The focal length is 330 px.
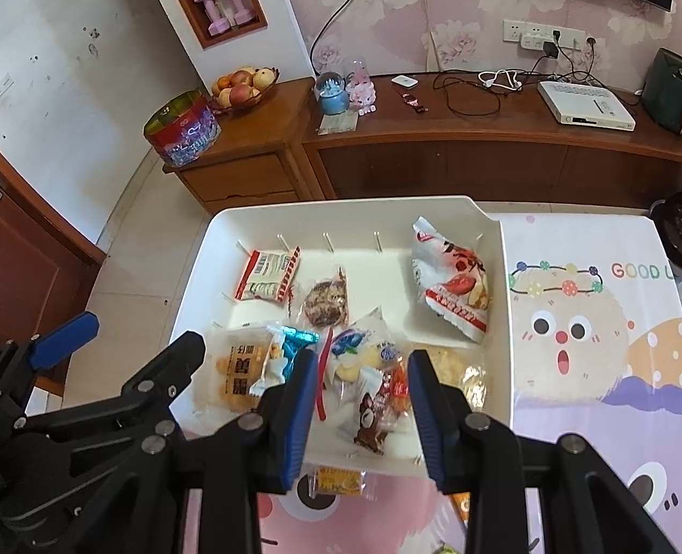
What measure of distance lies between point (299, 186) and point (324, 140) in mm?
172

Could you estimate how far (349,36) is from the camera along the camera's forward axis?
3.253 feet

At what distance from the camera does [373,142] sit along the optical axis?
981mm

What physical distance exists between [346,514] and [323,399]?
0.123m

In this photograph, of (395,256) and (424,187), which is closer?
(395,256)

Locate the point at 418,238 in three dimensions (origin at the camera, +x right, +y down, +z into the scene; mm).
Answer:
(74, -37, 306)

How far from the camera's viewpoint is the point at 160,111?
0.937 meters

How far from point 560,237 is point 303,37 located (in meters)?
1.175

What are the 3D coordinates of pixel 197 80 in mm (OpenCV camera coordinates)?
(-1287, -1700, 2307)

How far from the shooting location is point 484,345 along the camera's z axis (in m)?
0.290

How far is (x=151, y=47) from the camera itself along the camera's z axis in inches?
67.78

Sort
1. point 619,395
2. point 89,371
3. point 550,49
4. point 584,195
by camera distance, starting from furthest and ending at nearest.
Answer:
point 89,371 → point 584,195 → point 550,49 → point 619,395

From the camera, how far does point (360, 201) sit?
1.048 feet

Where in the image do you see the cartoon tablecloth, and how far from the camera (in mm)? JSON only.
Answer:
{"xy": [644, 271], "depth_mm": 278}

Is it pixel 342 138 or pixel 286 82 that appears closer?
pixel 342 138

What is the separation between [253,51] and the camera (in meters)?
0.979

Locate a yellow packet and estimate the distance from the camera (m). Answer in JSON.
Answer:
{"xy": [337, 483], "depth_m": 0.262}

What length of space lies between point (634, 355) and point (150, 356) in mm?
1529

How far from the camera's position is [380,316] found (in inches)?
12.95
